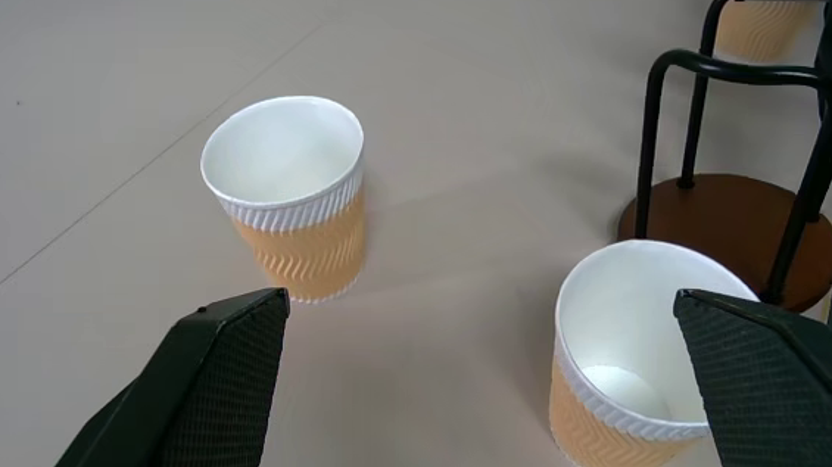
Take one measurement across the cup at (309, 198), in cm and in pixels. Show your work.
Physical span: about 6.5 cm
Opposite edges: (220, 200), (363, 197)
Span in pixels = sqrt((363 - 220)^2 + (200 - 197)^2) = 143 px
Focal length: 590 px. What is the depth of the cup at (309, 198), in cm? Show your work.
Depth = focal length * physical span / span in pixels = 590 * 6.5 / 143 = 26.8 cm
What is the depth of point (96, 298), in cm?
32.0
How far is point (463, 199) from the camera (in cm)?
34.7
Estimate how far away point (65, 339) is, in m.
0.305
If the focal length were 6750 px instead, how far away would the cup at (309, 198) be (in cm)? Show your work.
Depth = focal length * physical span / span in pixels = 6750 * 6.5 / 143 = 306.8 cm
